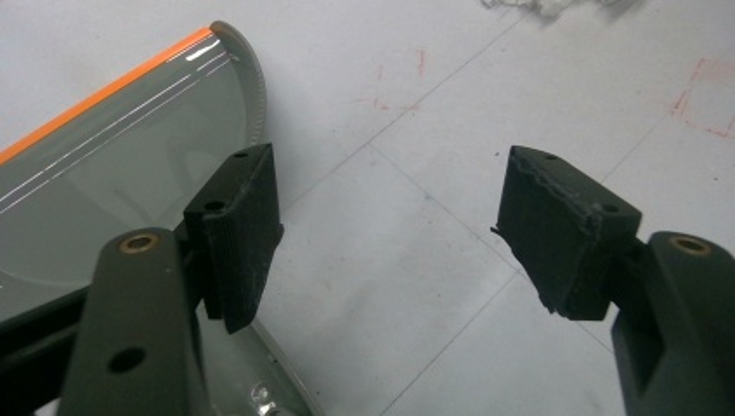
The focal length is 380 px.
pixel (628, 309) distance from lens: 71 mm
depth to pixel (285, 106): 206 mm
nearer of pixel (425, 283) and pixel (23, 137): pixel (425, 283)
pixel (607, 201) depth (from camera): 77 mm
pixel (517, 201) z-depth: 102 mm
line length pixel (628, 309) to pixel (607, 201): 22 mm
